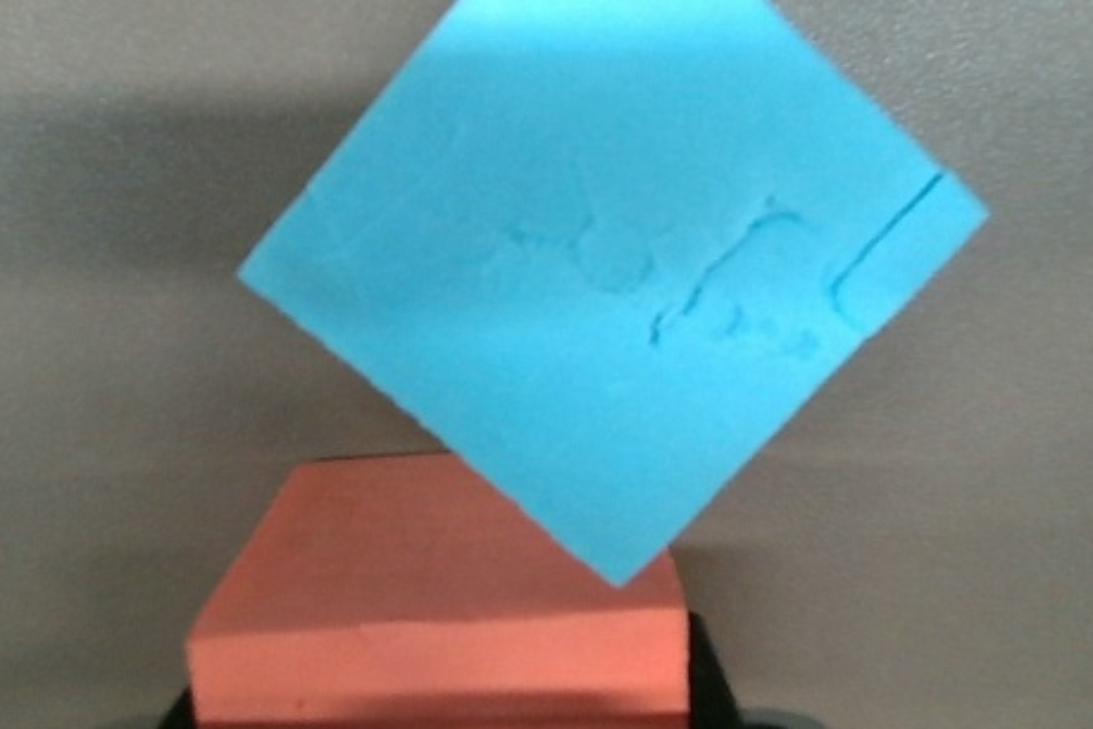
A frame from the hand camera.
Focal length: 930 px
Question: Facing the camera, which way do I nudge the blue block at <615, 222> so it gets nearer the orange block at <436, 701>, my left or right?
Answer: Right

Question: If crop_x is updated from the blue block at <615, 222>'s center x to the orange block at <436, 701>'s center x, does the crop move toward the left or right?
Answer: Left

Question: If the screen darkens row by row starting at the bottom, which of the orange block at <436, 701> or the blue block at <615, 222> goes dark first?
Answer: The orange block

